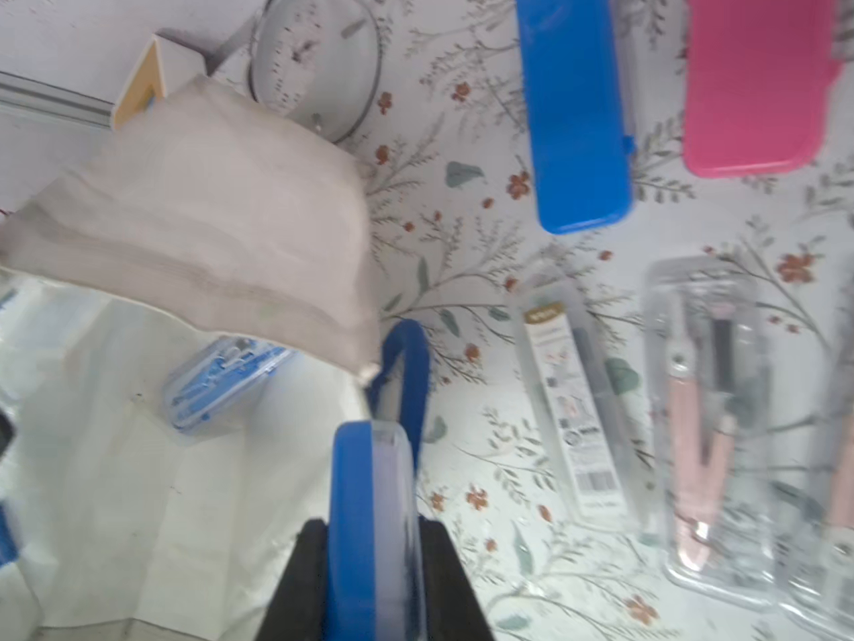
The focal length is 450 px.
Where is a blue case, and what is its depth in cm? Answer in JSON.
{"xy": [583, 145], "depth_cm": 25.5}
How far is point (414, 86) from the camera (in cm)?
35.6
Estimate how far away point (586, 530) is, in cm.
26.7
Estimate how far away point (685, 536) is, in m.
0.224
